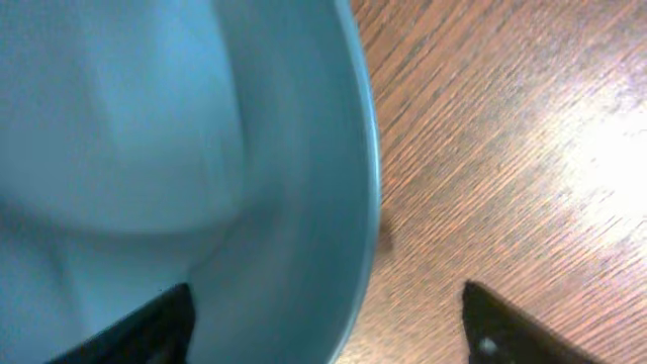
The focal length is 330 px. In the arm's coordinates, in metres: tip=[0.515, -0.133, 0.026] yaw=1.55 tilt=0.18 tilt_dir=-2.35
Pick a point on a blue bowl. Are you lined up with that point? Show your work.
Blue bowl: at (153, 121)
Where the gripper would land: (330, 250)
Offset right in the image: about -0.063 m
Offset up in the image: about 0.047 m
Image right, in the arm's axes = (cos(yaw), sin(yaw)) = (cos(1.55), sin(1.55)) = (0.021, 1.000)
Image up, in the arm's axes = (-sin(yaw), cos(yaw)) = (-1.000, 0.021)
Move = offset right * image right + offset up * image up = -0.063 * (0.021, 1.000) + 0.047 * (-1.000, 0.021) = (-0.048, -0.062) m
New position = tip + move = (0.515, -0.133) + (-0.048, -0.062) = (0.467, -0.195) m
Distance to move = sqrt((-0.048)^2 + (-0.062)^2) = 0.078 m
Lined up (within 0.02 m)? 0.078 >= 0.02, so no
